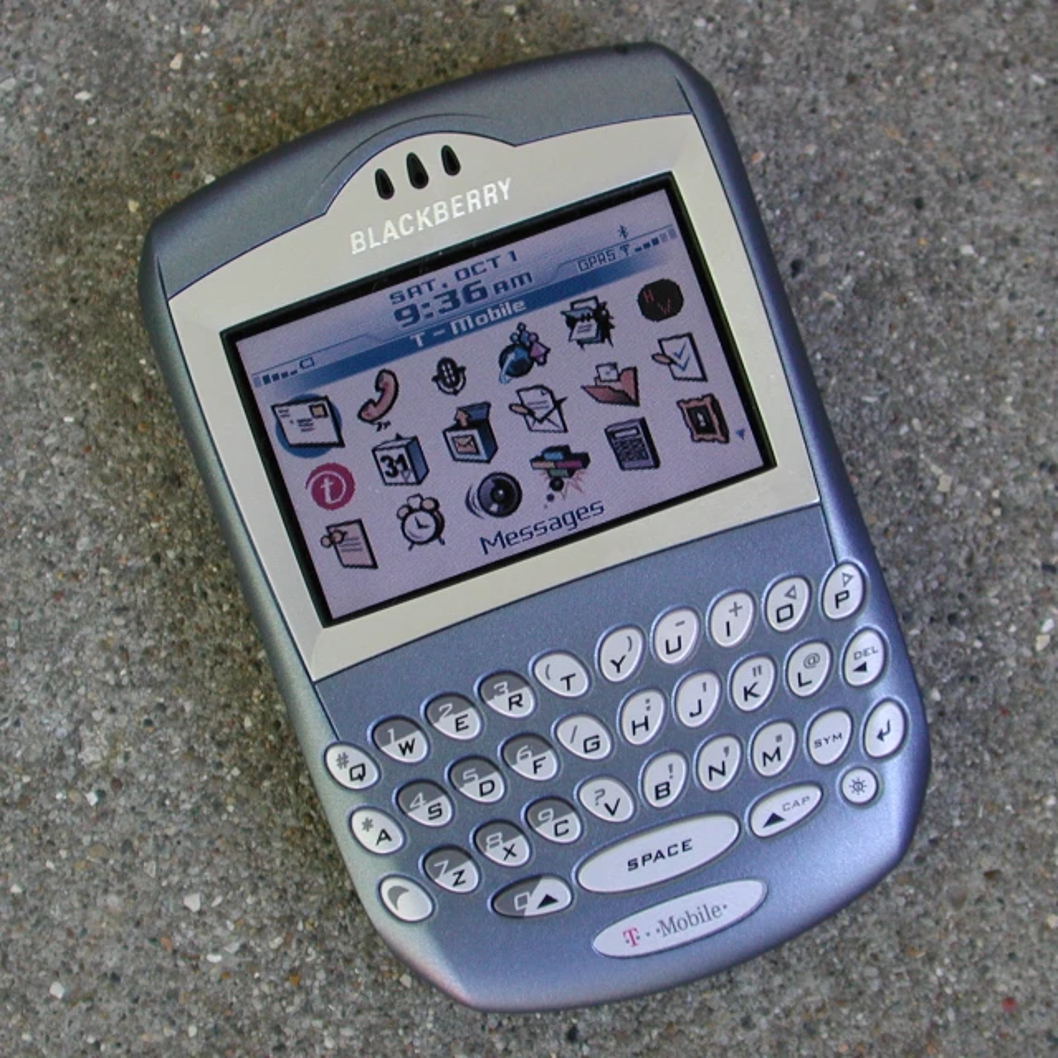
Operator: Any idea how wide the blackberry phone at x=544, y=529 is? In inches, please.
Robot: 2.9 inches.
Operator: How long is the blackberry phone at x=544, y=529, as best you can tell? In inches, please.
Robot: 4.4 inches.
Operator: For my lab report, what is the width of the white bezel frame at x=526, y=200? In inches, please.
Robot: 2.7 inches.
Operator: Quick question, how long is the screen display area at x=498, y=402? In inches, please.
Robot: 2.3 inches.
